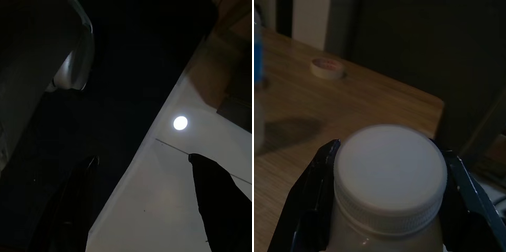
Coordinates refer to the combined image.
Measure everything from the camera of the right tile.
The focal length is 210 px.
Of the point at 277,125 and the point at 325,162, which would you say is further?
the point at 277,125

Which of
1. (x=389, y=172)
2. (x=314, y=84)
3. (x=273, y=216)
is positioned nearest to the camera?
(x=389, y=172)

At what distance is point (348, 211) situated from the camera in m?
0.063

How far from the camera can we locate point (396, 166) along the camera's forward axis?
0.066 metres

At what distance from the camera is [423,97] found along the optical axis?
549 millimetres

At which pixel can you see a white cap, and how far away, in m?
(390, 170), 0.065 m

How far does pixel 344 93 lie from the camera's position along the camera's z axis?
17.61 inches

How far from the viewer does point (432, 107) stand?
1.674ft

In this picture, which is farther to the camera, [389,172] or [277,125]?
[277,125]

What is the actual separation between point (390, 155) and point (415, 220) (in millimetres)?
20

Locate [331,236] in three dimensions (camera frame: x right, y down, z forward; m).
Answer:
(-0.016, 0.037, 0.070)

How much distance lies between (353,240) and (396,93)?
1.552 feet

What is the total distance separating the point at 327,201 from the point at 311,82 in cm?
41.6

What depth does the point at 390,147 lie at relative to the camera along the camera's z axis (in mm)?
72

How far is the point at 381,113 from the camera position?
42.1cm

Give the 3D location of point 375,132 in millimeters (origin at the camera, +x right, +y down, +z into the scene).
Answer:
(-2, 2, 75)

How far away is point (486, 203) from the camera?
6.7cm

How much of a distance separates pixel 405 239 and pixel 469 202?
0.022 m
